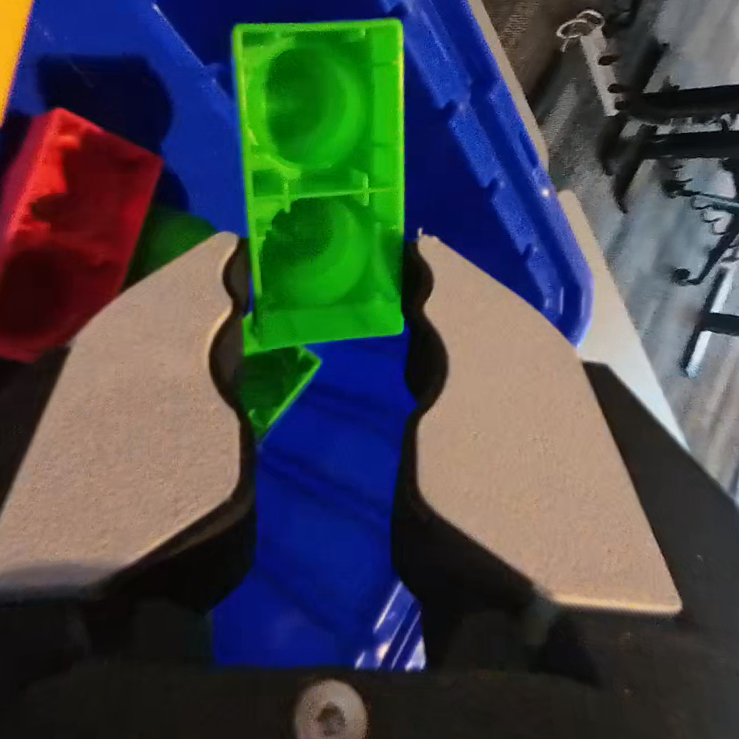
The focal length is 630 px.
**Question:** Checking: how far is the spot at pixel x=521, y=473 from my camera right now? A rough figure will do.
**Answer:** about 0.08 meters

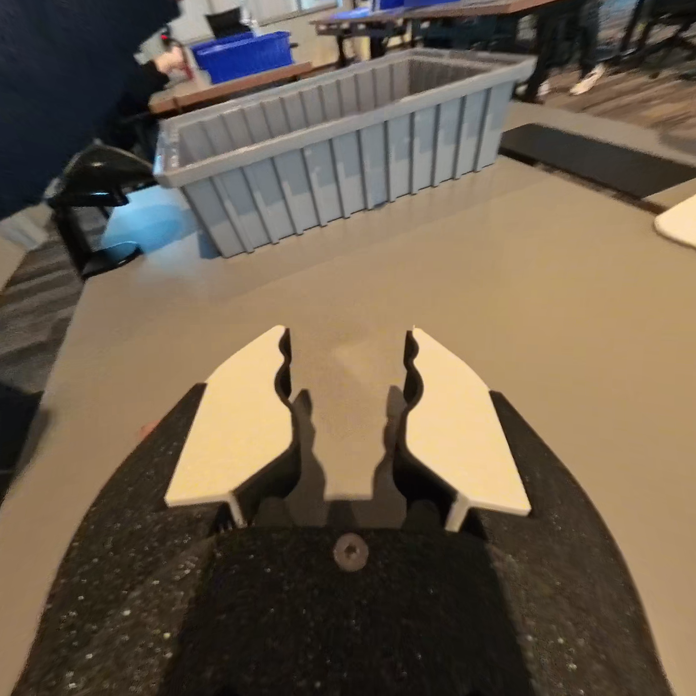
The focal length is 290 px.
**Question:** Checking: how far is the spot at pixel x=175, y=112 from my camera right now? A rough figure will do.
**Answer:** about 1.37 meters

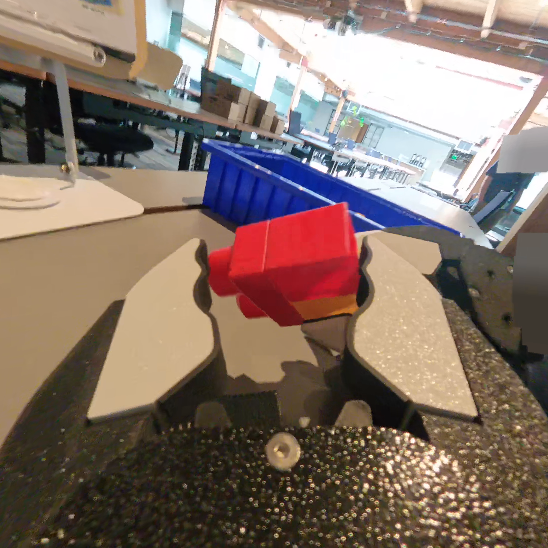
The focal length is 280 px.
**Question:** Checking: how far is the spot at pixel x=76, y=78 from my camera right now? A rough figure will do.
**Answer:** about 1.30 meters

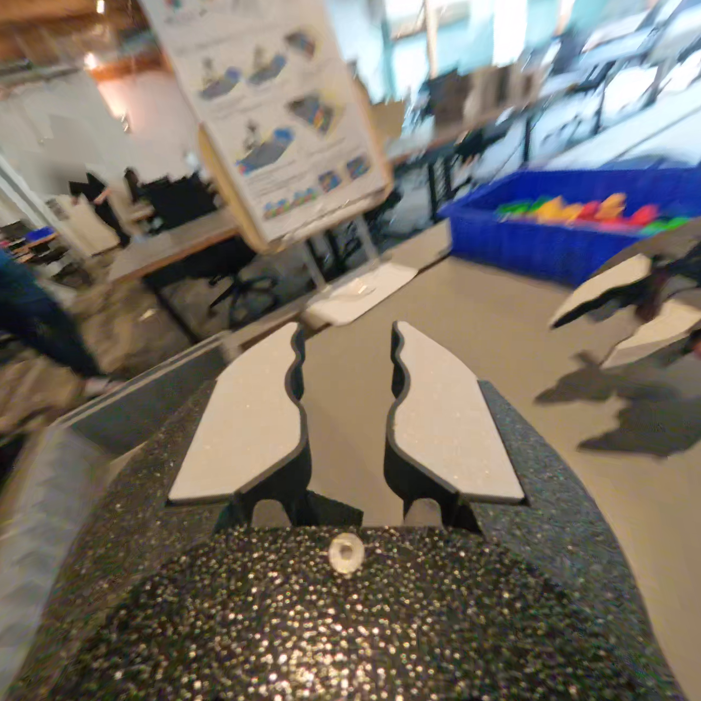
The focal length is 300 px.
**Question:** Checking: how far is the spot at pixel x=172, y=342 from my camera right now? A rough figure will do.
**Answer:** about 2.46 meters

